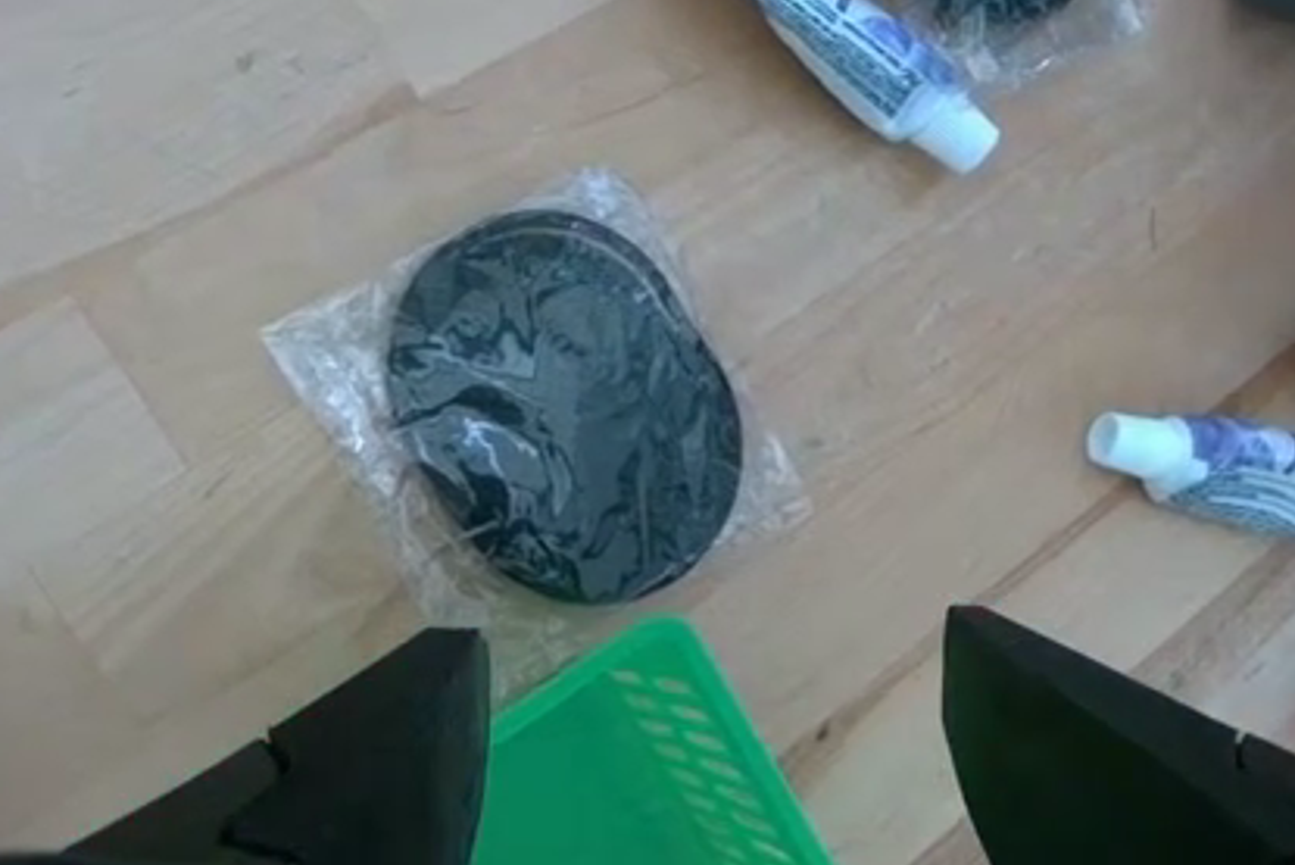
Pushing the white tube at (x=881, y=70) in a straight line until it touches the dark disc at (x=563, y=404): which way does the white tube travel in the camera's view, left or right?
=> Left
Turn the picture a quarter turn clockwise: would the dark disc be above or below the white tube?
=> Above
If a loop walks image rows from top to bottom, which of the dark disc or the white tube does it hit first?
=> The white tube
